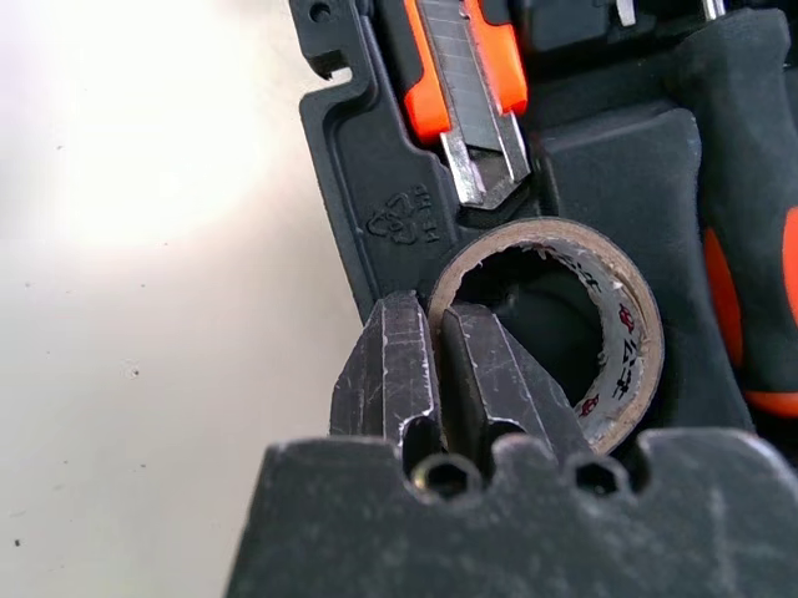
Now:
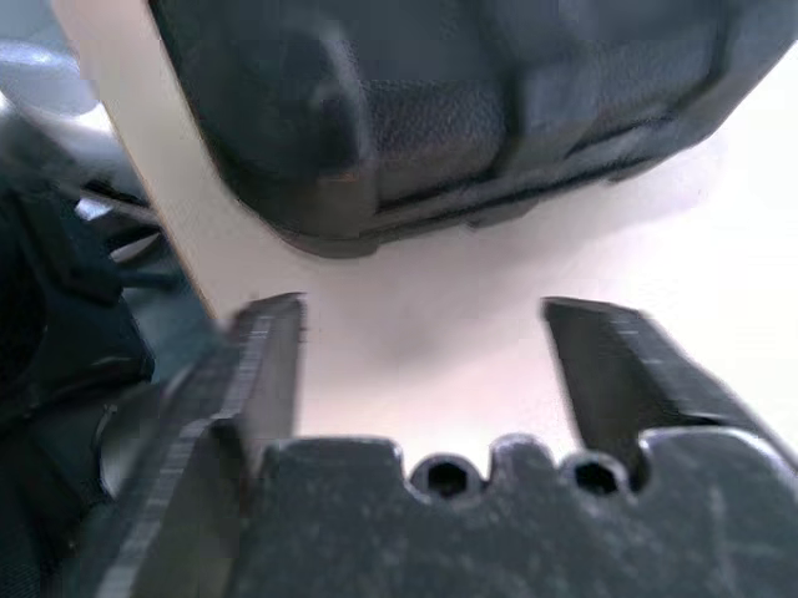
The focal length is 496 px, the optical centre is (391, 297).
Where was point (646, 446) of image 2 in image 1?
on the gripper
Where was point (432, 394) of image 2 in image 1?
out of view
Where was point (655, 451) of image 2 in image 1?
on the gripper
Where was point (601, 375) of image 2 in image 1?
on the gripper
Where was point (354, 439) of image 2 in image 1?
on the gripper
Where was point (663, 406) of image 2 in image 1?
on the gripper
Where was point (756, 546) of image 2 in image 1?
on the gripper
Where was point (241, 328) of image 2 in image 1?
on the gripper
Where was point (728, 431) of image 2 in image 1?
on the gripper
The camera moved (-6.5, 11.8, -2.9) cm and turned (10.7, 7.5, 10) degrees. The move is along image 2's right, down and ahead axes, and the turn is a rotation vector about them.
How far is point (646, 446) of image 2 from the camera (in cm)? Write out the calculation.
In image 1: it moves with the camera, so can't triangulate
Estimated depth ≈ 5.8 cm
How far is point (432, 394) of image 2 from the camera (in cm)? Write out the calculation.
In image 1: out of view, so can't triangulate
Estimated depth ≈ 13.9 cm
